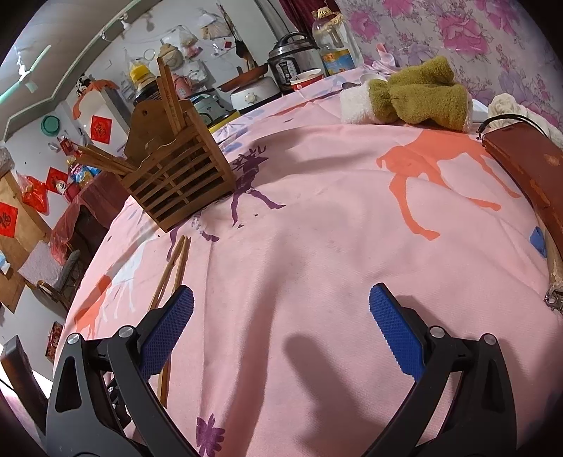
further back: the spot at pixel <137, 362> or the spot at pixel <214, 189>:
The spot at pixel <214, 189>.
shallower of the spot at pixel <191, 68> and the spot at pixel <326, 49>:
The spot at pixel <326, 49>.
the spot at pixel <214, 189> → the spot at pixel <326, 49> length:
27 inches.
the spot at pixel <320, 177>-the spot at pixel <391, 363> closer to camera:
The spot at pixel <391, 363>.
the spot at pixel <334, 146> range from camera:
10 inches.
